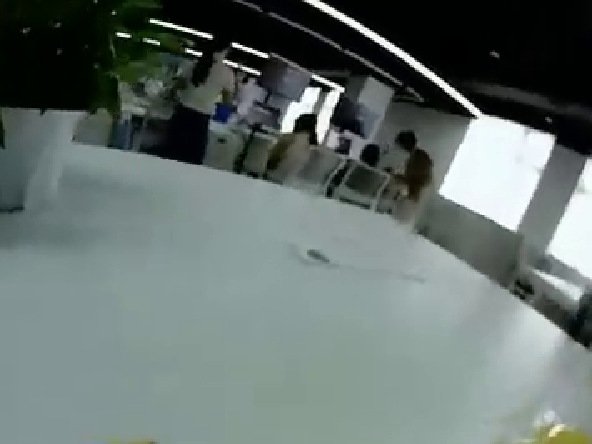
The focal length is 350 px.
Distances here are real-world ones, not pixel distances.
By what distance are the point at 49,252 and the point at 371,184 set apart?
127.89 inches

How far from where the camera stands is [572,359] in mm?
504

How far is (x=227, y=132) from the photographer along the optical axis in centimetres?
309.8

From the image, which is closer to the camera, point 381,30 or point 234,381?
point 234,381

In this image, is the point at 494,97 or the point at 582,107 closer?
the point at 582,107

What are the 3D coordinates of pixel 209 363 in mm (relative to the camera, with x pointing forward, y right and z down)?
(237, -66, 99)

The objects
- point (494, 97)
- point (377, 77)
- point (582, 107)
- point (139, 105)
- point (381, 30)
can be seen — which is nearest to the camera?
point (139, 105)

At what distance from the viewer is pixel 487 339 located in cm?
46.2

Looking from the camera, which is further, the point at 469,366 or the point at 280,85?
the point at 280,85

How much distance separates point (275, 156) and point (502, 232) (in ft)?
7.051

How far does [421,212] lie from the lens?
131.4cm

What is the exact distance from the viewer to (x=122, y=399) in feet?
0.573

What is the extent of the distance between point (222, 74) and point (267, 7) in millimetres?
2743

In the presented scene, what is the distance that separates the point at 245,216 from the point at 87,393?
1.596 feet

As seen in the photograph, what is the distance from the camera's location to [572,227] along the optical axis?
147.17 inches

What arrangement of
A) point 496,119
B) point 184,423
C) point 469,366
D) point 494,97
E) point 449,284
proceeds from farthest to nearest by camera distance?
1. point 496,119
2. point 494,97
3. point 449,284
4. point 469,366
5. point 184,423

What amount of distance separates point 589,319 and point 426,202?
753 mm

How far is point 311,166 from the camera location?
9.428ft

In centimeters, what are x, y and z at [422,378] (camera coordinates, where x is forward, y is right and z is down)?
(30.4, 12.2, 15.0)

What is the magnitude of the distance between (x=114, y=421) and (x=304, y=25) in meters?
5.584

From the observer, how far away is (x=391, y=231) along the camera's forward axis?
3.441 feet

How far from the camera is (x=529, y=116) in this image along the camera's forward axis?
435.4 cm

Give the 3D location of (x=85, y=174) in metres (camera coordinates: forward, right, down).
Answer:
(0.565, -0.387, -0.103)
